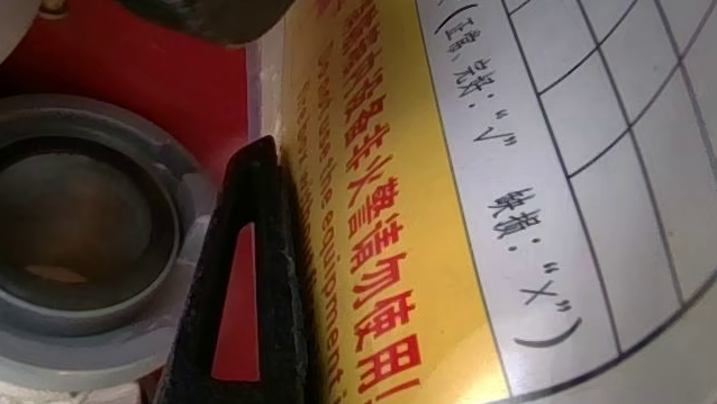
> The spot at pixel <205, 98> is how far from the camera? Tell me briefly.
Depth: 0.244 m.
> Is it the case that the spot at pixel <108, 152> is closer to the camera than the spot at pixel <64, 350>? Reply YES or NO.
NO
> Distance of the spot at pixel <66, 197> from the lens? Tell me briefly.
Looks like 0.221 m.
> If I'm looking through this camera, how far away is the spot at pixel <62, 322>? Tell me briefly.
Roughly 0.197 m from the viewpoint.
